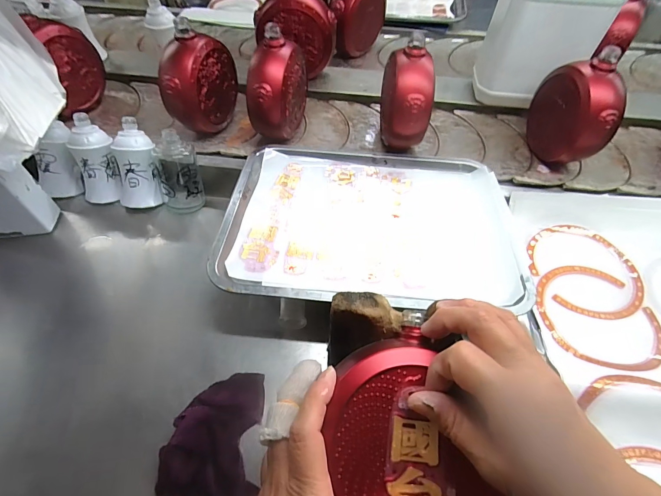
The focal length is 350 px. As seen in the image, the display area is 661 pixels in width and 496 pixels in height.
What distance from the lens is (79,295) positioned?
548 mm

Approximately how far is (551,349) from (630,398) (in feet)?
0.245

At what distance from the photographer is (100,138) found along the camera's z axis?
0.490 m

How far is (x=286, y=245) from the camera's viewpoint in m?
0.413

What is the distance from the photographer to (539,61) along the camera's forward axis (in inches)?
21.43

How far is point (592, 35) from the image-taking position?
513 millimetres

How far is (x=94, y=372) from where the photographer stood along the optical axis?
55.8 cm

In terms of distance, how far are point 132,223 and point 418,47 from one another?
1.598 feet

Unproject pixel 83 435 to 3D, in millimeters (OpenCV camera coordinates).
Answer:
(-379, 289, 530)

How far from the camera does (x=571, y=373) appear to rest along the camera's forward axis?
36.0 cm

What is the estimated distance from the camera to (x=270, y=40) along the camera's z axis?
1.584 ft

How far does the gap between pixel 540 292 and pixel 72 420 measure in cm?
69.4

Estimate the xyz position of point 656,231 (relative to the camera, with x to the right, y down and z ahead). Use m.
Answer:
(0.445, -0.023, 0.471)

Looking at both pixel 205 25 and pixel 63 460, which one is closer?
pixel 63 460

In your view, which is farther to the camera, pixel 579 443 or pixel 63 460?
pixel 63 460

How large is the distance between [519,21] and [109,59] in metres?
0.765

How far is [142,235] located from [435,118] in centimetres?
53.1

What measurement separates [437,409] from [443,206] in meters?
0.303

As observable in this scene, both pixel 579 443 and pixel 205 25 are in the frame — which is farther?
pixel 205 25

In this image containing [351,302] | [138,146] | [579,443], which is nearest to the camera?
[579,443]

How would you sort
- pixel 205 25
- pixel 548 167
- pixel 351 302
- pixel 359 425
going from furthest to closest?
pixel 205 25 → pixel 548 167 → pixel 351 302 → pixel 359 425

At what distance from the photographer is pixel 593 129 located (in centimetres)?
46.8

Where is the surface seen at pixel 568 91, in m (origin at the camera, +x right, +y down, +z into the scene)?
(0.339, -0.223, 0.492)
